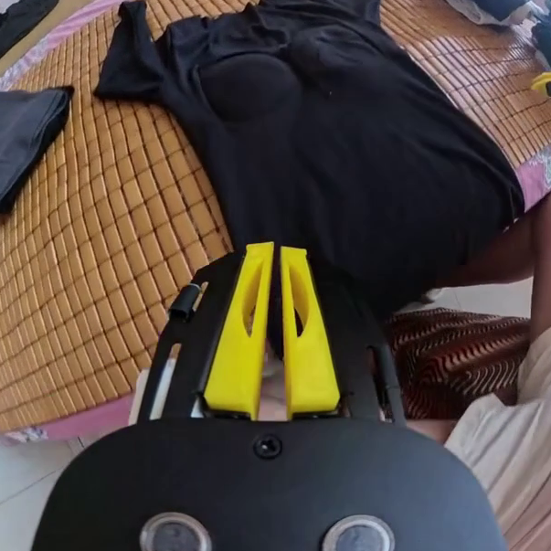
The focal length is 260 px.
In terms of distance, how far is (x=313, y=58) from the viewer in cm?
31.0

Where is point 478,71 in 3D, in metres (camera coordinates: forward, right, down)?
(0.333, 0.448, -0.426)

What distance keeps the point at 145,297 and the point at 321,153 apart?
31.4 centimetres

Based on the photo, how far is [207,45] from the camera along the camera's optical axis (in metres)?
0.351

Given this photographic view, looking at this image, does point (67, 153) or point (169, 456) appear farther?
point (67, 153)

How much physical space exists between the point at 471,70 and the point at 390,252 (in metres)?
0.481

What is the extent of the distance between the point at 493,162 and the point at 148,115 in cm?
59.9

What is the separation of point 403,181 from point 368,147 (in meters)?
0.069

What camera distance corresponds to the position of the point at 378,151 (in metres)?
0.322

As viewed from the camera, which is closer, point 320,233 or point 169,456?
point 169,456

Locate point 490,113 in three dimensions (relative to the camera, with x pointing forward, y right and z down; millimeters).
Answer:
(327, 424, -300)

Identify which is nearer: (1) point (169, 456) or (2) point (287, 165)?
(1) point (169, 456)

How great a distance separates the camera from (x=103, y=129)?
0.354 meters

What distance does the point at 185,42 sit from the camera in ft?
1.138

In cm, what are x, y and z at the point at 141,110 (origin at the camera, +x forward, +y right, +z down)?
(35.3, -23.9, -28.2)

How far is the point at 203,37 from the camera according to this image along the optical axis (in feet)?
1.159

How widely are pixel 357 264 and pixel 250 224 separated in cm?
14.4

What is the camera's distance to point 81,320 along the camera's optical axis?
0.333m

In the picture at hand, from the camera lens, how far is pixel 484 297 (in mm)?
924

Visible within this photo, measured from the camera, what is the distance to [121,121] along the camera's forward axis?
14.04 inches

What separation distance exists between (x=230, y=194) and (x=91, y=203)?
0.787ft
